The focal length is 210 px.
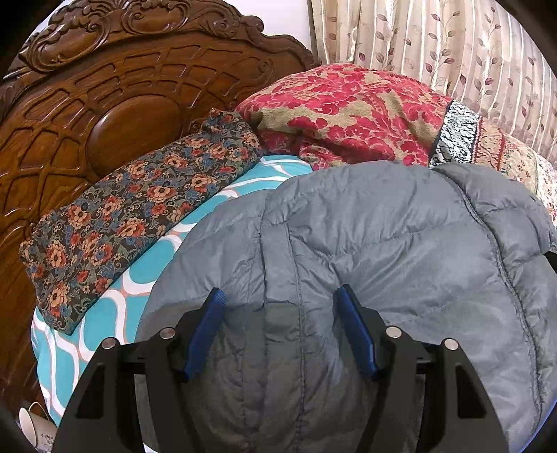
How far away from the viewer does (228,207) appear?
170 millimetres

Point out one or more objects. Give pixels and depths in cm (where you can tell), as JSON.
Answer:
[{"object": "grey quilted puffer jacket", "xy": [383, 244], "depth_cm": 12.6}, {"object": "carved wooden headboard", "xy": [87, 104]}, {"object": "teal patterned sheet", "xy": [104, 313], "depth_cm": 15.4}, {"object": "dark floral pillow", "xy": [132, 216], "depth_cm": 23.4}]

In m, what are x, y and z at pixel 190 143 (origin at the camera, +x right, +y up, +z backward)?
(-0.168, 0.175, -0.356)

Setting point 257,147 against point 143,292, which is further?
point 257,147

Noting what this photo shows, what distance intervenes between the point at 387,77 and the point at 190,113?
0.468m

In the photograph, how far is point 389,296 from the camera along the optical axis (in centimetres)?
10.8

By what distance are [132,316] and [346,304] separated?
0.597ft

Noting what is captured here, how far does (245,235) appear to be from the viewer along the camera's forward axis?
14.4 cm

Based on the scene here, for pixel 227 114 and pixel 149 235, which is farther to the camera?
pixel 227 114

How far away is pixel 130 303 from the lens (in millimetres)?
164

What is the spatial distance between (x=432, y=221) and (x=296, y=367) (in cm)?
13.6

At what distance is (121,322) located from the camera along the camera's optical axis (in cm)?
14.7

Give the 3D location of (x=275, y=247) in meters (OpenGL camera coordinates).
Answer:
(-0.002, -0.007, -0.132)

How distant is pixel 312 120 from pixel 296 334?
32.0cm

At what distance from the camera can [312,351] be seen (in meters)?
0.090

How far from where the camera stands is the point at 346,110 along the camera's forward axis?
0.315 metres

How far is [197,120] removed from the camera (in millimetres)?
448

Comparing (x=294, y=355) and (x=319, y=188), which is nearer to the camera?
(x=294, y=355)
